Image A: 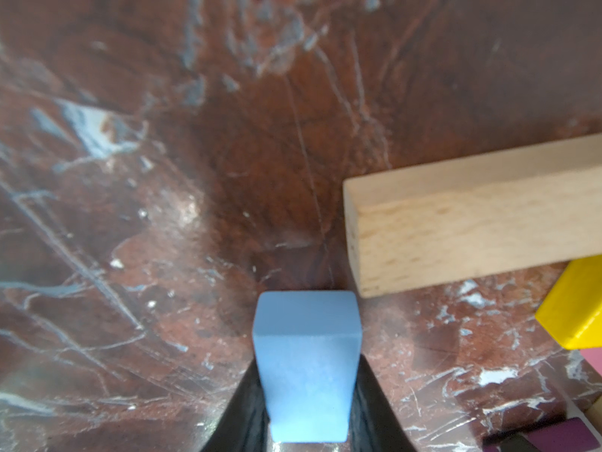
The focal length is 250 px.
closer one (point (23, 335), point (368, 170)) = point (368, 170)
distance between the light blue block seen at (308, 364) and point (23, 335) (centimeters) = 8.7
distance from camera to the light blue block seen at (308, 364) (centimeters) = 7.2
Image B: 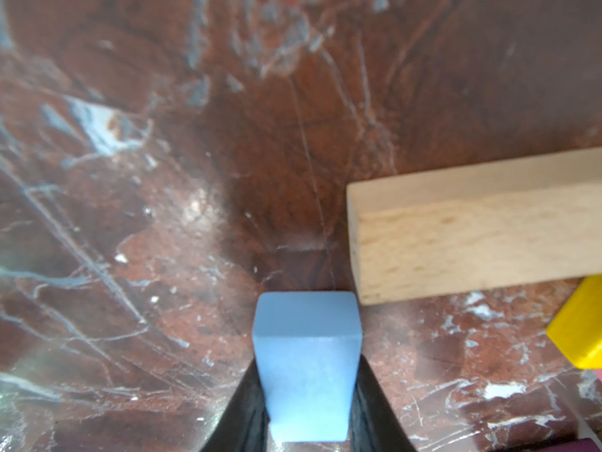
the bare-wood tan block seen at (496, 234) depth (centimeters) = 5.0
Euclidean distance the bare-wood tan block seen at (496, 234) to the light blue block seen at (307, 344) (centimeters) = 5.0
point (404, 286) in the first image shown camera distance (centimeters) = 6.1
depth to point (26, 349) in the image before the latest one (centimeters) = 8.4
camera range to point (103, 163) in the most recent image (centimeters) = 5.6
